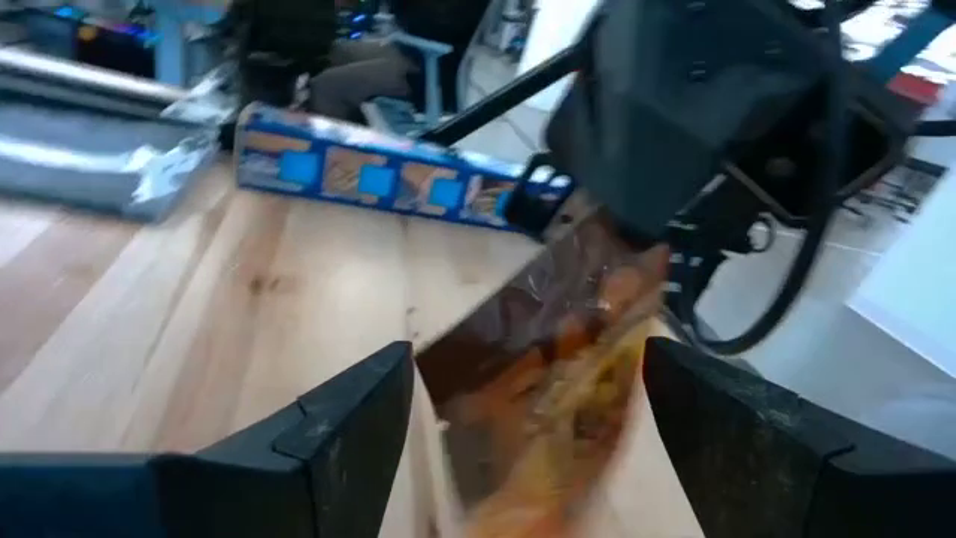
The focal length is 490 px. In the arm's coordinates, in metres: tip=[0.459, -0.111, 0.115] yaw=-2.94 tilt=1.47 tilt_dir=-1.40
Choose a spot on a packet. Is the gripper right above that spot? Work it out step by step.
Packet: at (568, 359)
Going straight down, the gripper lands at: (507, 401)
Error right in the image ≈ 0.012 m
Error up in the image ≈ 0.005 m
Image right, in the arm's axes = (cos(yaw), sin(yaw)) = (cos(-2.94), sin(-2.94)) = (-0.980, -0.200)
Image up, in the arm's axes = (-sin(yaw), cos(yaw)) = (0.200, -0.980)
Move = error right × image right + error up × image up = 0.012 × (-0.980, -0.200) + 0.005 × (0.200, -0.980) = (-0.011, -0.007) m
Goal = tip + move = (0.459, -0.111) + (-0.011, -0.007) = (0.448, -0.118) m
Distance to move = √((-0.011)² + (-0.007)²) = 0.013 m
Lined up (within 0.02 m)? 0.013 < 0.02, so yes
